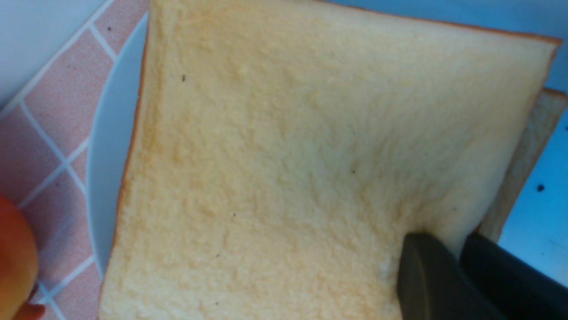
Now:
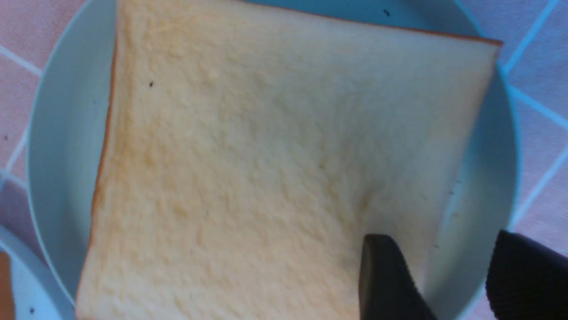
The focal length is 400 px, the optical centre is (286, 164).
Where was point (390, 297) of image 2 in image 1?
on the gripper
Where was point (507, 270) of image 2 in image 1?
on the gripper
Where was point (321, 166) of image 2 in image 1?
moved
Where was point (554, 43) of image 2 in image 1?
out of view
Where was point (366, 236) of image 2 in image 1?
on the gripper
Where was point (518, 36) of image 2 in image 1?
out of view
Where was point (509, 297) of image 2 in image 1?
on the gripper
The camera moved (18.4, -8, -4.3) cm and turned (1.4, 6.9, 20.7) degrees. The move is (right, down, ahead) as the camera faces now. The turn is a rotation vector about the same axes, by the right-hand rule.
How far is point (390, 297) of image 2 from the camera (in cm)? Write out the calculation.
Same point in image 1: it moves with the camera, so can't triangulate
Estimated depth ≈ 8.8 cm
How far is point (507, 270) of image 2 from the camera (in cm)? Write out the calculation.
Same point in image 1: it moves with the camera, so can't triangulate
Estimated depth ≈ 10.5 cm
